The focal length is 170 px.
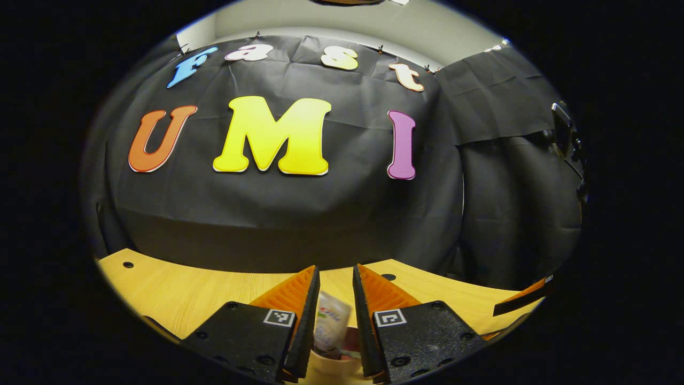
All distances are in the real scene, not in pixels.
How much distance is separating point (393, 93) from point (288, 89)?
1.420 ft

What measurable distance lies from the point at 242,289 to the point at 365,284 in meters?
0.391

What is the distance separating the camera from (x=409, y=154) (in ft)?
1.929

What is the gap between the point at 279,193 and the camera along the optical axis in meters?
0.452

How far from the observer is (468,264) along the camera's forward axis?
65.9 cm

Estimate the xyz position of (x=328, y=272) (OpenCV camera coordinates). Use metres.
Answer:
(-0.037, 0.267, 0.492)

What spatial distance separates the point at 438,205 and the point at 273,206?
2.234ft

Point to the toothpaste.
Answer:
(330, 323)

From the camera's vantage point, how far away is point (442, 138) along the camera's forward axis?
0.693 metres

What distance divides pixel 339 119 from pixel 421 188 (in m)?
0.450

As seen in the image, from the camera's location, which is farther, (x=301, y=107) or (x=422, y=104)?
(x=422, y=104)

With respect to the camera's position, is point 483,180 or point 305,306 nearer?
point 305,306

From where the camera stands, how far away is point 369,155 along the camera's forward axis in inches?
20.99

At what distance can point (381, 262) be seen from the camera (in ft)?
1.930

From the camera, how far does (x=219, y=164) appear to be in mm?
384

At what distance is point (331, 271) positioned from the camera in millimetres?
503

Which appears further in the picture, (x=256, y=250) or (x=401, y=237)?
(x=401, y=237)

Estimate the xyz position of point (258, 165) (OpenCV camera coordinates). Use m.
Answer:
(-0.228, -0.104, 0.429)
